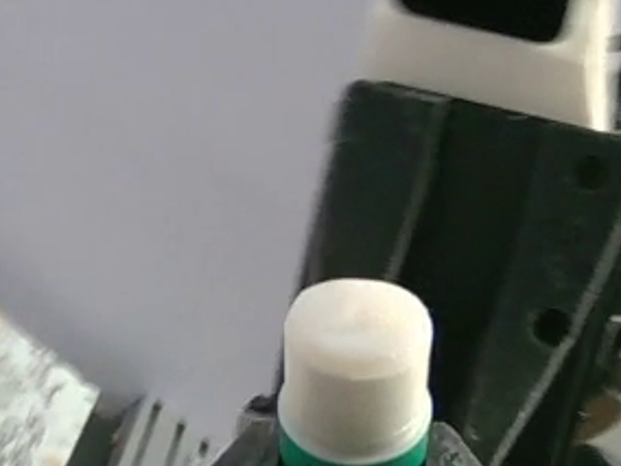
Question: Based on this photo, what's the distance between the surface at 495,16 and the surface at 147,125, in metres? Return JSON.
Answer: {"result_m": 0.581}

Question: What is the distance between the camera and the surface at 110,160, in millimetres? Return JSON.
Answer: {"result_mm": 777}

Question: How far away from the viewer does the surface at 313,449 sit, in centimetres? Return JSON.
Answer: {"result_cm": 11.3}

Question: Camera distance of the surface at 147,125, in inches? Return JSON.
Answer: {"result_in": 30.0}

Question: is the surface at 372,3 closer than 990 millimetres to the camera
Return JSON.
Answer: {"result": true}

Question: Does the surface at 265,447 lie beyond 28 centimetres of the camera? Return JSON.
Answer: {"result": false}

